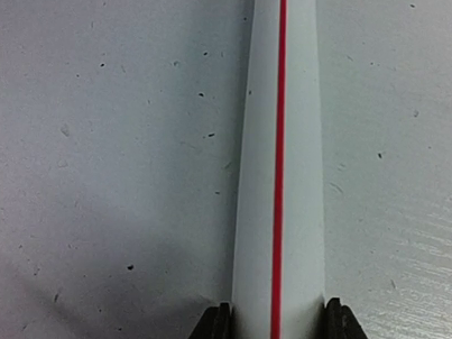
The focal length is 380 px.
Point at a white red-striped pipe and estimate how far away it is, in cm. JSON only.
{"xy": [279, 267], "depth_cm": 9.7}
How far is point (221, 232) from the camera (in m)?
0.113
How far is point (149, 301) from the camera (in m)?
0.102
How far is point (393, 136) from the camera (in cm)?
13.0
